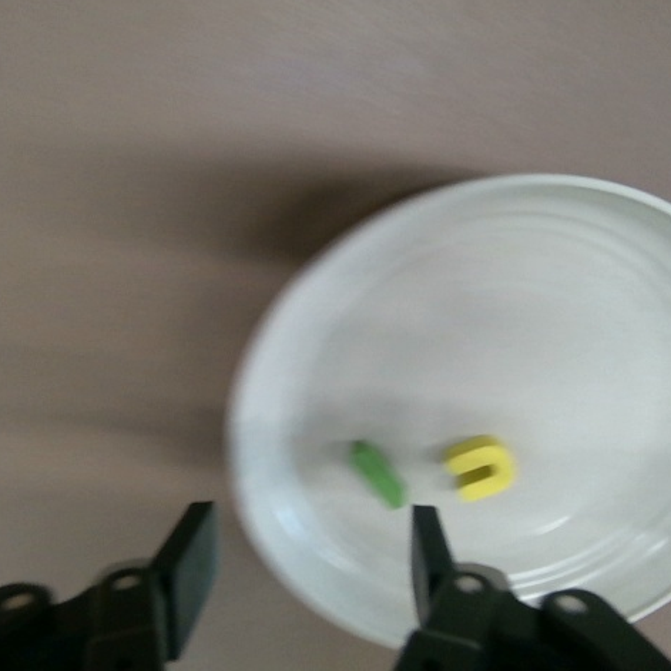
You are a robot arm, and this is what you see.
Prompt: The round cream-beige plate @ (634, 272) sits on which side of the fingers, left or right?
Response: Right.

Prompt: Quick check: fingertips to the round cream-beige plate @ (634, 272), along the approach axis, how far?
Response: 3.7 centimetres.

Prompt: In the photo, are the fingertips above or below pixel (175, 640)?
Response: Above.

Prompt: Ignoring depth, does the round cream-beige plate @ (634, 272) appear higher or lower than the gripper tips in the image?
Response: Higher.

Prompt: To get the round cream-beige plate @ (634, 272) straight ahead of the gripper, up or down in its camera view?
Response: Up.

